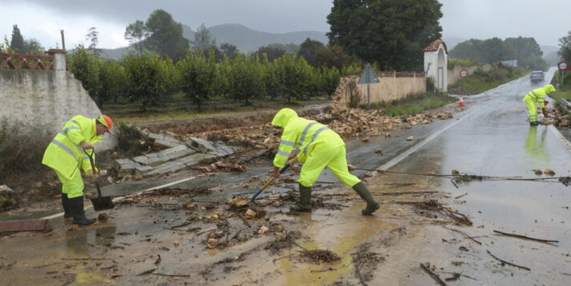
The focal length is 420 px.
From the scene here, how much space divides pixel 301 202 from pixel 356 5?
133ft

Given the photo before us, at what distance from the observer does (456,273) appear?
3799 mm

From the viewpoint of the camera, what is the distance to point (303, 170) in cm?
579

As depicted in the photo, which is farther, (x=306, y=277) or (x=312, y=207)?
(x=312, y=207)

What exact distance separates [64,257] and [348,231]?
3.23 metres

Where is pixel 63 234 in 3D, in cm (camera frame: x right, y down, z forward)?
(-289, 119, 544)

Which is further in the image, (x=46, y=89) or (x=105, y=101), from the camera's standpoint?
(x=105, y=101)

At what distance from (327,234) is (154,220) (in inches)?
98.9

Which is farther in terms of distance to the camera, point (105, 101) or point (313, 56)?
point (313, 56)

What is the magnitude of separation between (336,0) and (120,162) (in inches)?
1543

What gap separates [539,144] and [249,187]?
7683 millimetres

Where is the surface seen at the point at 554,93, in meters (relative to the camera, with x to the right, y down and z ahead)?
(19.59, -3.63, 30.83)

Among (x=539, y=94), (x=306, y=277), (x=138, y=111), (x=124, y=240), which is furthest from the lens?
(x=138, y=111)

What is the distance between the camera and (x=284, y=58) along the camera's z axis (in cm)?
2611

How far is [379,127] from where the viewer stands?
1715cm

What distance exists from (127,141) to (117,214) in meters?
5.43

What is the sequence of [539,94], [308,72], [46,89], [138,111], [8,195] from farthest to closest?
[308,72] → [138,111] → [539,94] → [46,89] → [8,195]

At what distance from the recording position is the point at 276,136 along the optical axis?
14.3 meters

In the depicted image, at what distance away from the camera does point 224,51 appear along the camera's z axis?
63272mm

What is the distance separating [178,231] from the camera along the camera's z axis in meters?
5.32

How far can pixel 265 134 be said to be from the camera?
14510 millimetres

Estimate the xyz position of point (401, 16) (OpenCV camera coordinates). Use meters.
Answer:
(11.31, -12.32, 41.15)

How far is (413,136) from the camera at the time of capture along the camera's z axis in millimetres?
13979
